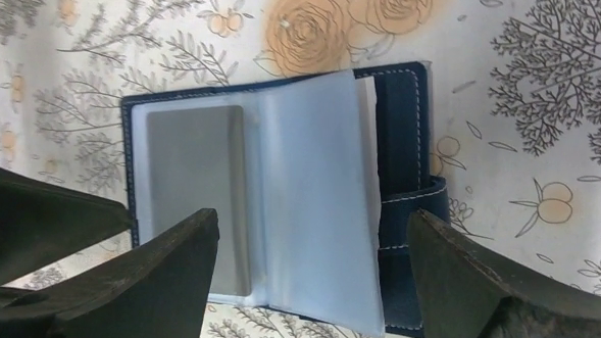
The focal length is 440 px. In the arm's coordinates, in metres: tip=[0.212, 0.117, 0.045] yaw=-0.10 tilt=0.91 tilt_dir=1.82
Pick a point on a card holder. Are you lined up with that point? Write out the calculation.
Card holder: pixel (336, 286)
Going straight down, the gripper lands at: (336, 212)
Error right in the image ≈ -0.001 m
Error up in the image ≈ -0.029 m
Image right, in the arm's axes = (cos(yaw), sin(yaw)) = (cos(-0.10), sin(-0.10)) = (0.995, -0.100)
Image up, in the arm's axes = (-sin(yaw), cos(yaw)) = (0.100, 0.995)
Move = error right · image right + error up · image up = -0.001 · (0.995, -0.100) + (-0.029) · (0.100, 0.995) = (-0.004, -0.029) m
New position = tip + move = (0.212, 0.117) + (-0.004, -0.029) = (0.208, 0.088) m
Length of the move = √((-0.004)² + (-0.029)²) = 0.029 m
Lined up (within 0.02 m)? 0.029 ≥ 0.02, so no
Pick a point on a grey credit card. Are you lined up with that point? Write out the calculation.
Grey credit card: pixel (197, 135)
Going straight down, the gripper lands at: (336, 212)
Error right in the image ≈ -0.068 m
Error up in the image ≈ 0.030 m
Image right, in the arm's axes = (cos(yaw), sin(yaw)) = (cos(-0.10), sin(-0.10)) = (0.995, -0.100)
Image up, in the arm's axes = (-sin(yaw), cos(yaw)) = (0.100, 0.995)
Move = error right · image right + error up · image up = -0.068 · (0.995, -0.100) + 0.030 · (0.100, 0.995) = (-0.065, 0.037) m
New position = tip + move = (0.212, 0.117) + (-0.065, 0.037) = (0.147, 0.154) m
Length of the move = √((-0.065)² + 0.037²) = 0.075 m
Lined up (within 0.02 m)? 0.075 ≥ 0.02, so no
